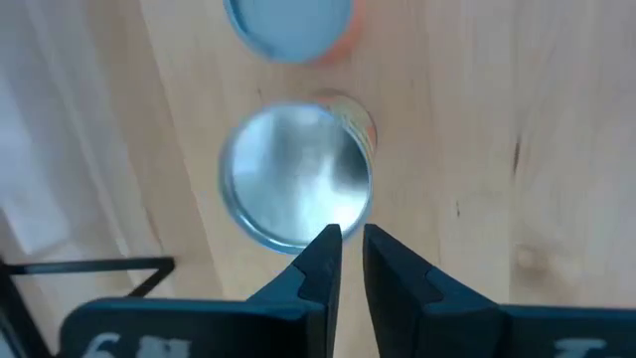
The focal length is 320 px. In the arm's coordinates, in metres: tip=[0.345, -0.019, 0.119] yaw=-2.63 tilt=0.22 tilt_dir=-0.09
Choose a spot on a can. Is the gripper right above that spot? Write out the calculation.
Can: at (296, 160)
Going straight down, the gripper lands at: (357, 209)
Error right in the picture ≈ -0.026 m
Error up in the picture ≈ 0.021 m
Picture right, in the arm's axes = (cos(yaw), sin(yaw)) = (cos(-2.63), sin(-2.63)) = (-0.872, -0.490)
Picture up, in the arm's axes = (-sin(yaw), cos(yaw)) = (0.490, -0.872)
Move = error right × picture right + error up × picture up = -0.026 × (-0.872, -0.490) + 0.021 × (0.490, -0.872) = (0.033, -0.006) m
New position = tip + move = (0.345, -0.019) + (0.033, -0.006) = (0.378, -0.025) m
Distance to move = √(0.033² + (-0.006)²) = 0.034 m
Lined up (within 0.02 m)? 0.034 ≥ 0.02, so no
